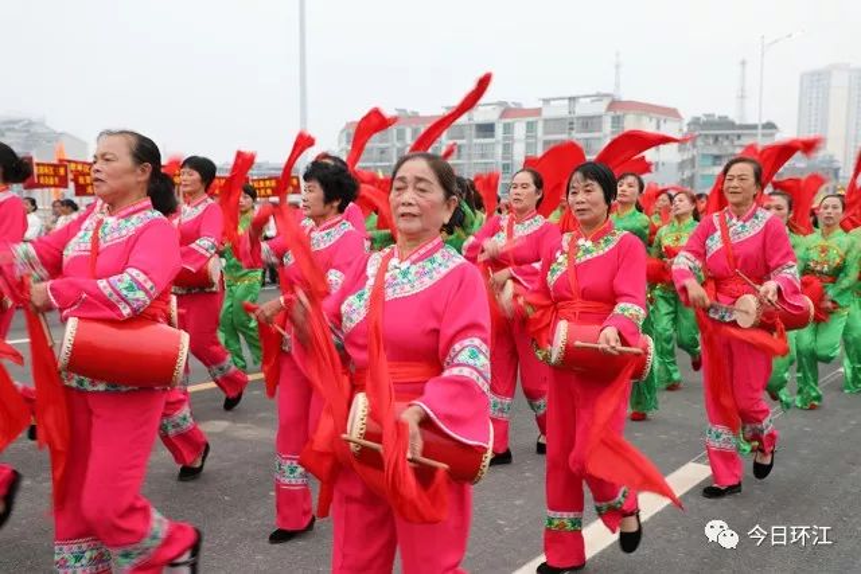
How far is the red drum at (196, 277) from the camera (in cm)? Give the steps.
Edges: (175, 278), (221, 278)
Physical size ≈ 30.9 cm
Apparent size = 221 - 175 = 46 px
Focal length ≈ 830 px
Depth = focal length × physical size / apparent size = 830 × 30.9 / 46 = 557.5 cm
